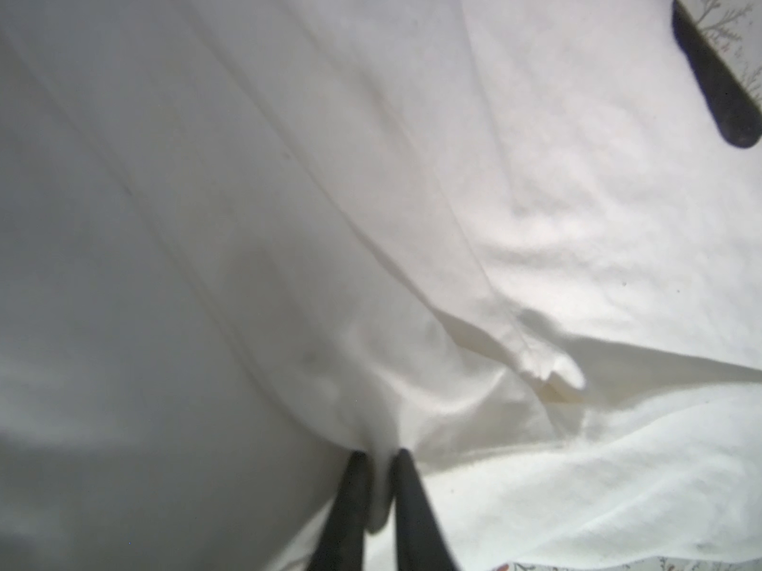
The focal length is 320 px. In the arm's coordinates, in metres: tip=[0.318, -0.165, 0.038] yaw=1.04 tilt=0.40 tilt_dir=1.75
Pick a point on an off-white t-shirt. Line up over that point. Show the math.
Off-white t-shirt: pixel (416, 197)
Spot straight below the gripper: (363, 440)
Error right in the image ≈ 0.017 m
Error up in the image ≈ 0.074 m
Image right, in the arm's axes = (cos(yaw), sin(yaw)) = (cos(1.04), sin(1.04)) = (0.506, 0.862)
Image up, in the arm's axes = (-sin(yaw), cos(yaw)) = (-0.862, 0.506)
Move = error right · image right + error up · image up = 0.017 · (0.506, 0.862) + 0.074 · (-0.862, 0.506) = (-0.055, 0.052) m
New position = tip + move = (0.318, -0.165) + (-0.055, 0.052) = (0.263, -0.113) m
Length of the move = √((-0.055)² + 0.052²) = 0.076 m
Lined up to begin with (within 0.02 m)? 0.076 ≥ 0.02, so no
